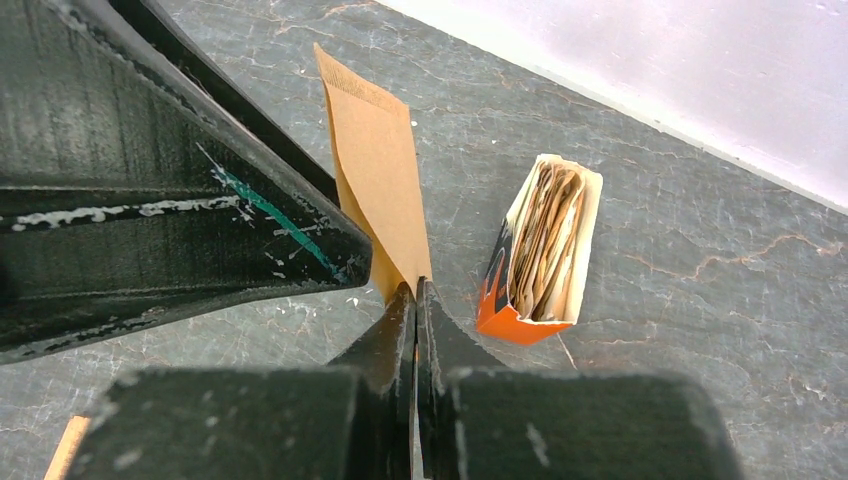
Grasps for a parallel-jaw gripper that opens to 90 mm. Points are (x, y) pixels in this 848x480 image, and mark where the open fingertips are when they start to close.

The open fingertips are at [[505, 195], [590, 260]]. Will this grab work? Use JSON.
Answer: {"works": true}

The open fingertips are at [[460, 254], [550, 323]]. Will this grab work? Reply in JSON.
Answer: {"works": false, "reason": "finger_hits_object"}

